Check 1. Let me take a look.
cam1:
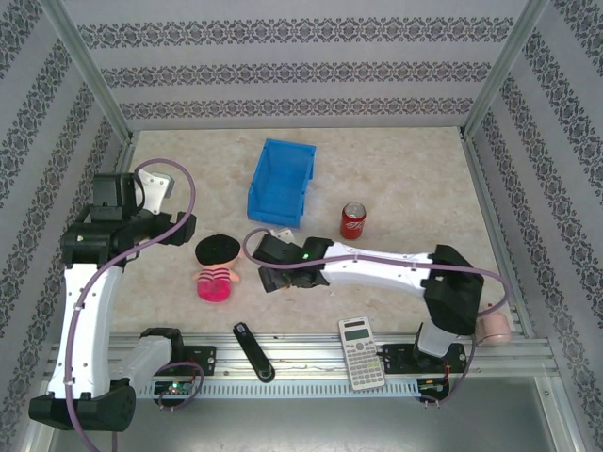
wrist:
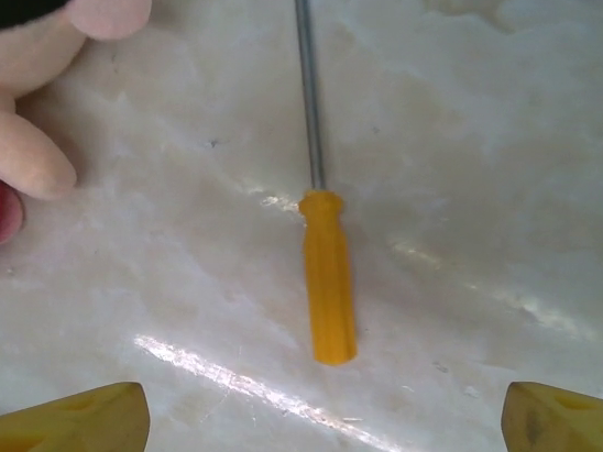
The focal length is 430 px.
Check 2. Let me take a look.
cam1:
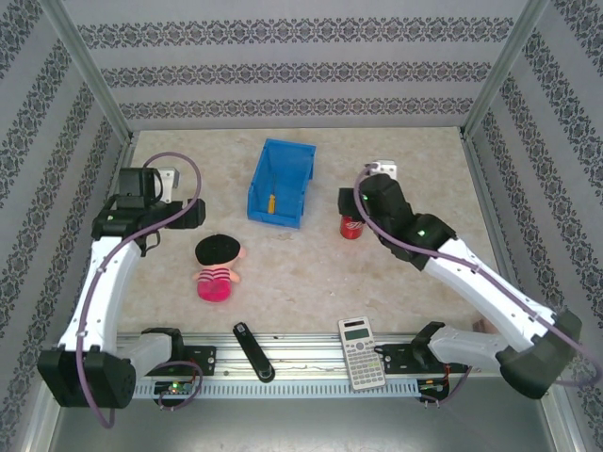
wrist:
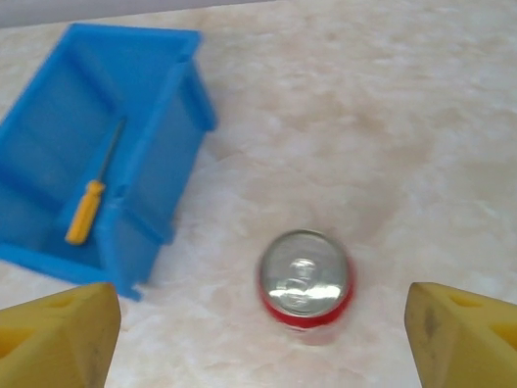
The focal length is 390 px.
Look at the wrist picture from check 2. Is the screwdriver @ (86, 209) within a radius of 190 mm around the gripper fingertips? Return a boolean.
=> False
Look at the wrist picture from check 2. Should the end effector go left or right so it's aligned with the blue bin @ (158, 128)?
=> left
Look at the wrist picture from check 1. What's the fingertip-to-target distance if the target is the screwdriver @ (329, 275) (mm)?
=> 81
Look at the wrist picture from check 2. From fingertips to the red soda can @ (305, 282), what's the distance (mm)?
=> 150
